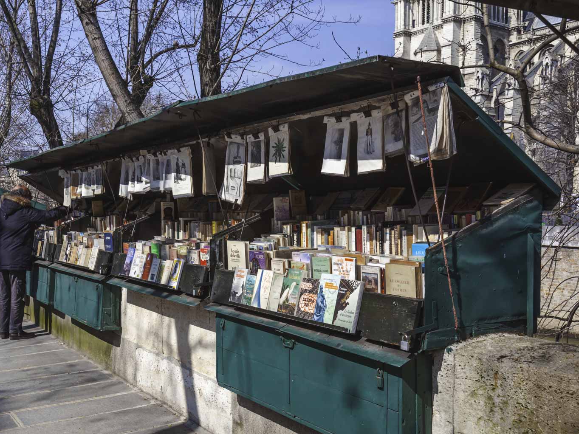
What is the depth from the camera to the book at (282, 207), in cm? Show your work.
Opposite edges: (281, 196), (281, 221)
Actual span parallel to the image plane ≈ 21.0 cm
Apparent span = 221 − 196 = 25 px
Focal length ≈ 610 px
Depth = focal length × actual span ÷ apparent span = 610 × 21.0 ÷ 25 = 512.4 cm
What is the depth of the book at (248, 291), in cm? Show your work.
Opposite edges: (251, 274), (246, 305)
Actual span parallel to the image plane ≈ 21.3 cm
Apparent span = √((251 − 246)² + (305 − 274)²) = 31 px
Depth = focal length × actual span ÷ apparent span = 610 × 21.3 ÷ 31 = 419.1 cm
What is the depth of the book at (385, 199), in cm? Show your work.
Opposite edges: (371, 209), (404, 188)
Actual span parallel to the image plane ≈ 30.1 cm
Apparent span = √((404 − 371)² + (209 − 188)²) = 39 px
Depth = focal length × actual span ÷ apparent span = 610 × 30.1 ÷ 39 = 470.8 cm
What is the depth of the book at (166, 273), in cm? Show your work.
Opposite edges: (168, 259), (165, 284)
Actual span parallel to the image plane ≈ 21.8 cm
Apparent span = √((168 − 165)² + (284 − 259)²) = 25 px
Depth = focal length × actual span ÷ apparent span = 610 × 21.8 ÷ 25 = 531.9 cm
